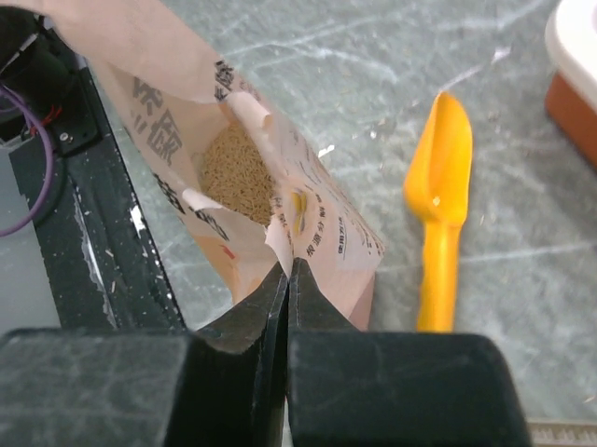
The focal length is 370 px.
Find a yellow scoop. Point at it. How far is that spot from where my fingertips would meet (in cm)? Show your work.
Where the fingertips would meet: at (292, 267), depth ≈ 14.9 cm
Yellow scoop: at (436, 183), depth ≈ 32.3 cm
Forward = object depth - fingertip depth = 32.3 - 14.9 = 17.4 cm
Right of the fingertips ≈ 12.0 cm
Down from the fingertips ≈ -5.2 cm
Total distance = sqrt(forward^2 + right^2 + down^2) = sqrt(17.4^2 + 12.0^2 + (-5.2)^2) = 21.8 cm
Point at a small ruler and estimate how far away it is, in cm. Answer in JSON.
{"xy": [548, 433], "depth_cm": 27.7}
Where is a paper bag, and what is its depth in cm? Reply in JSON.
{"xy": [174, 93], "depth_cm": 12.6}
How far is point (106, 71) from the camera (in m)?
0.11
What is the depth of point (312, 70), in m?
0.41
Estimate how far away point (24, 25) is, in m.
0.37
